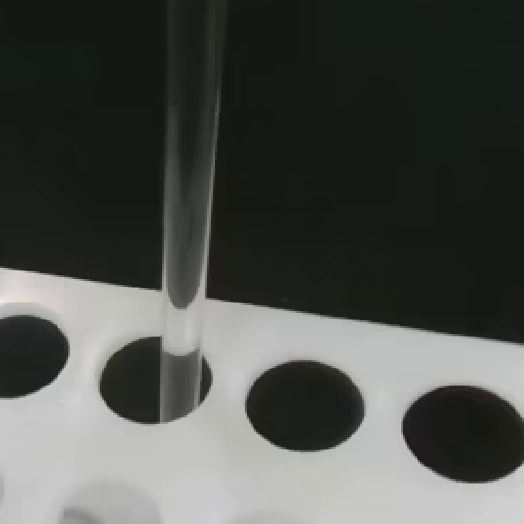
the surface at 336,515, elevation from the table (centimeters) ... 8.9
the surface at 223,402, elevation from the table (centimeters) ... 8.8
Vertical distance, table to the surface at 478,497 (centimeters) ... 8.9
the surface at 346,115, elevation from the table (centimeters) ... 0.0
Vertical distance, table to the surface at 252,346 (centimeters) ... 8.8
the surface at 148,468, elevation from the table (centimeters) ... 8.9
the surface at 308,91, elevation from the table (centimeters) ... 0.0
